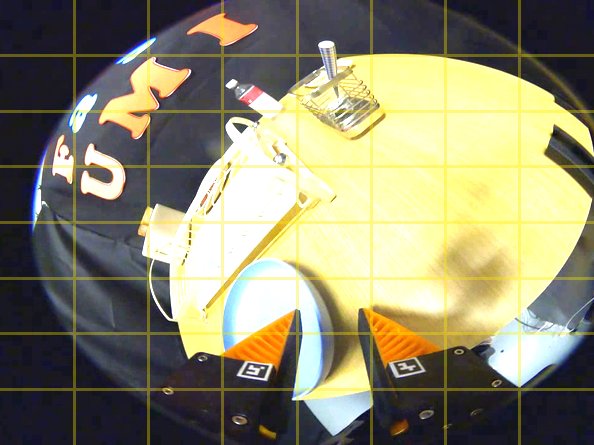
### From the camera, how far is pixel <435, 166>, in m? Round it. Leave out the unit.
0.15

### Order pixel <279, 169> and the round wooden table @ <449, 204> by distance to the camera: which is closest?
round wooden table @ <449, 204>

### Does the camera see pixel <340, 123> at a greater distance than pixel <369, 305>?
yes

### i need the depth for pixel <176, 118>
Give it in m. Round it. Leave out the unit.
0.54

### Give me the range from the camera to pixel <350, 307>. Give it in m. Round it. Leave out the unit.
0.16

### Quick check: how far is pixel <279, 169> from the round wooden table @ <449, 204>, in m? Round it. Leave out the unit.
0.15

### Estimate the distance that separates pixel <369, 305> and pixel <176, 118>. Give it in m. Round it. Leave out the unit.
0.82

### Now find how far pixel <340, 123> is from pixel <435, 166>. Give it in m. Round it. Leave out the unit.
0.13

